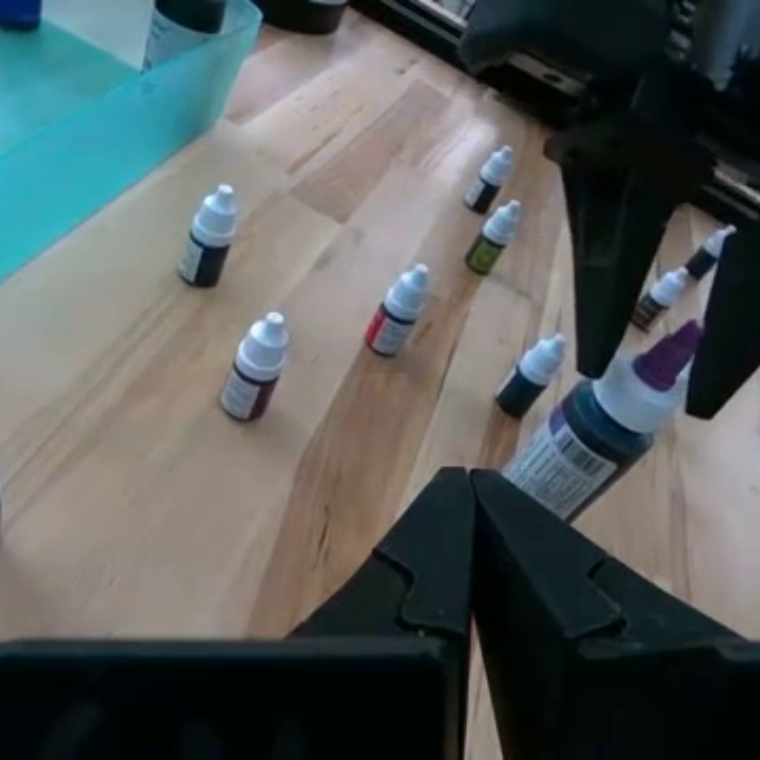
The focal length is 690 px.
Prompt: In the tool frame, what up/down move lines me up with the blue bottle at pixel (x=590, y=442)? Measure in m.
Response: 0.043 metres down

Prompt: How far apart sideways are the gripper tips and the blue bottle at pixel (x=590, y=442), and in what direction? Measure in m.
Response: 0.050 metres to the right

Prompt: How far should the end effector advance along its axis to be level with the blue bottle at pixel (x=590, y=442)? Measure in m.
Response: 0.119 metres

